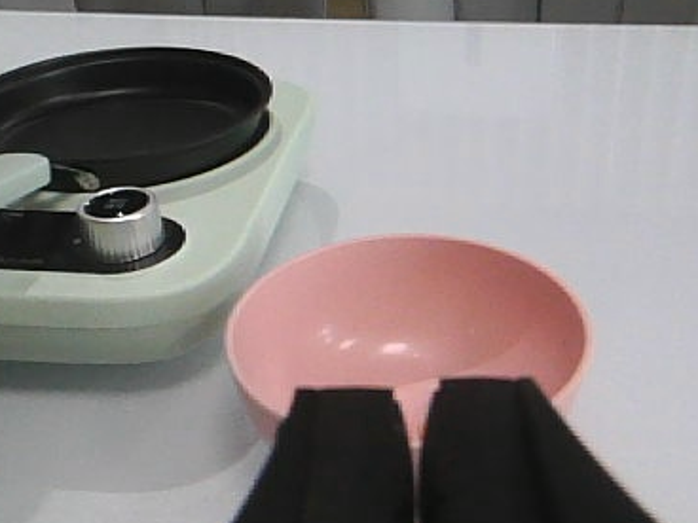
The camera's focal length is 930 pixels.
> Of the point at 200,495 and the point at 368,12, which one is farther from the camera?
the point at 368,12
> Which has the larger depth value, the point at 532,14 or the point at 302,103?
the point at 532,14
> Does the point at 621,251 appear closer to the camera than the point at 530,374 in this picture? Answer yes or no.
no
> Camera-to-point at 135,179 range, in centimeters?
~44 cm
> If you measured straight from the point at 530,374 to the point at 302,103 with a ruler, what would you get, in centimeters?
~24 cm
